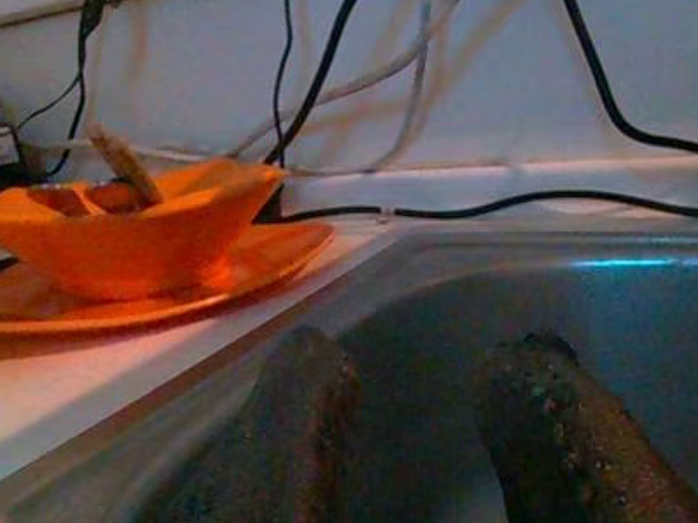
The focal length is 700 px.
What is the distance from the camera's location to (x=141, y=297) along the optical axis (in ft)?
1.320

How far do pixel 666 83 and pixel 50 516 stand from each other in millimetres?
423

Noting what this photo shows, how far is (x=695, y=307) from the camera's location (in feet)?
1.232

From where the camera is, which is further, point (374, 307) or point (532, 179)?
point (532, 179)

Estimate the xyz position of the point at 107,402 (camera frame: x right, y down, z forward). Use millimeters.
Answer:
(-98, 58, 279)

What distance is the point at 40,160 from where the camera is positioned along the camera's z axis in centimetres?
69.9

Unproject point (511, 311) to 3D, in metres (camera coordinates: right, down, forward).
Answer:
(0.097, 0.030, 0.404)

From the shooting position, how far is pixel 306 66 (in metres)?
0.537

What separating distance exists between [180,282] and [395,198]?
196 millimetres

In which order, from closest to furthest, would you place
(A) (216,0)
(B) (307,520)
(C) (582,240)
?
1. (B) (307,520)
2. (C) (582,240)
3. (A) (216,0)

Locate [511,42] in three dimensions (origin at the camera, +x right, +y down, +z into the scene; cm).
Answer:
(11.1, -14.9, 47.4)

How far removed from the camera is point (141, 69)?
24.41 inches

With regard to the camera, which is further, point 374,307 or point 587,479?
point 374,307

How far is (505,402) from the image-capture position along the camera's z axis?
0.295 feet

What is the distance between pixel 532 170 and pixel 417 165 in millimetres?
90

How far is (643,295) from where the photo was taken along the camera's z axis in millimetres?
386

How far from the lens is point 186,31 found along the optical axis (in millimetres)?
586

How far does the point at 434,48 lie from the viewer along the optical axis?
498 mm

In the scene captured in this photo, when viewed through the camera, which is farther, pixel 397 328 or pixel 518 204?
pixel 518 204

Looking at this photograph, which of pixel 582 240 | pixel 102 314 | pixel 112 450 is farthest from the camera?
pixel 582 240

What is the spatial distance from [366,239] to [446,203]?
0.073 meters

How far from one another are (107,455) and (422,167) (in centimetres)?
36.2

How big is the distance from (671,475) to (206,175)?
0.455m
